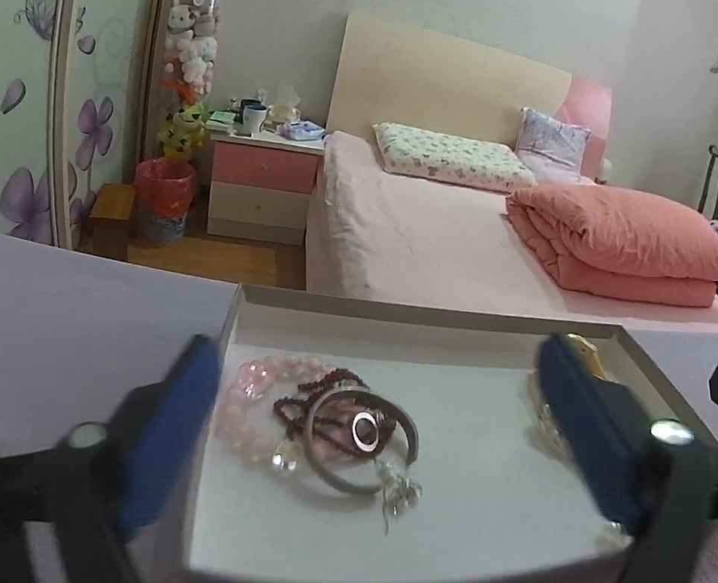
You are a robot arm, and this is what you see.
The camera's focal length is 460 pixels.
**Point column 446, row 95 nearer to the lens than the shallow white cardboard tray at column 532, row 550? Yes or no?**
No

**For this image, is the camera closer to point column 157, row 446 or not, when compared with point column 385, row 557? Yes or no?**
Yes

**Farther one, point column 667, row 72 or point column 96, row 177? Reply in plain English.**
In this photo, of point column 667, row 72 and point column 96, row 177, the more distant one is point column 667, row 72.

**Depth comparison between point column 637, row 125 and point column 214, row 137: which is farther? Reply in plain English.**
From the camera's viewpoint, the farther of point column 637, row 125 and point column 214, row 137 is point column 637, row 125.

